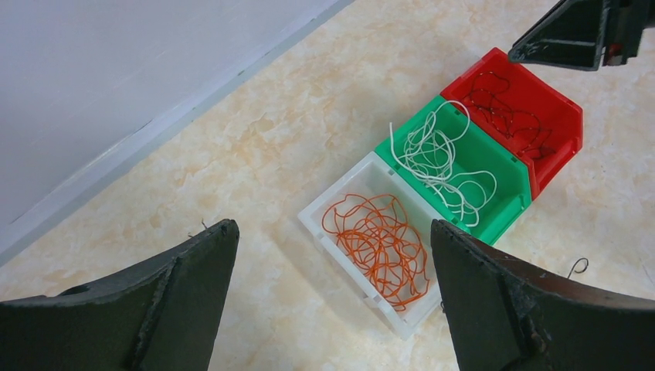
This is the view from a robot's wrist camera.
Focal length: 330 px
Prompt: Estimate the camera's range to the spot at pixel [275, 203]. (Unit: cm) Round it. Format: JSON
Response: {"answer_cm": 46}

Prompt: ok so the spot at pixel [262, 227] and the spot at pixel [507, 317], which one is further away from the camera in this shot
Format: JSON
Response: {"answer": "spot at pixel [262, 227]"}

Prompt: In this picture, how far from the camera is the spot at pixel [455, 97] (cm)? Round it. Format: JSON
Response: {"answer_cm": 43}

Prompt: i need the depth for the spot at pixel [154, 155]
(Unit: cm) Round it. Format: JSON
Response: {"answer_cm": 48}

